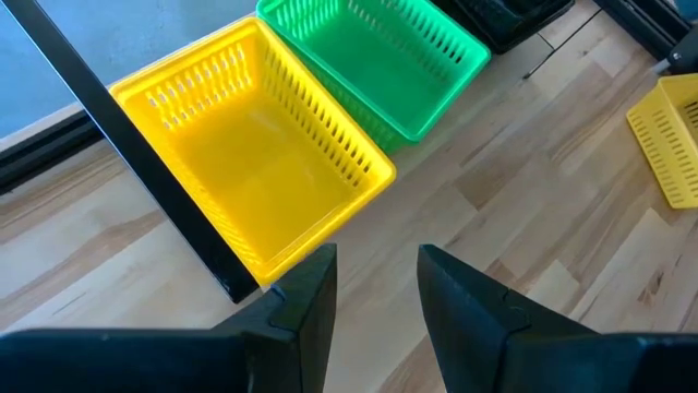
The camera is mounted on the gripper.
**What's the distance to the spot at pixel column 443, row 64 from the camera position (centimeters)?**
roughly 32.1 centimetres

**Would you say the yellow basket at column 250, row 164 is behind the spot at pixel column 384, row 194, depth-wise, from the camera's view?**
no

**how about the spot at pixel column 56, row 306, is it farther than 40 centimetres from the camera**
no

**Does the spot at pixel column 36, row 281 lie beyond 12 centimetres of the camera?**
yes

**What's the camera's distance to the spot at pixel column 375, row 40 (centimeters)?**
roughly 33.6 centimetres

**Camera-to-spot at pixel column 630, row 79 range (centimeters)?**
roughly 46.4 centimetres

**Find the distance between the spot at pixel column 473, row 254 and the camera. Report lengths in centimeters.**
roughly 34.6 centimetres

**How long would a straight line from the yellow basket at column 250, row 164 to the spot at pixel column 384, row 194 be (centimeters)?**
roughly 13.4 centimetres

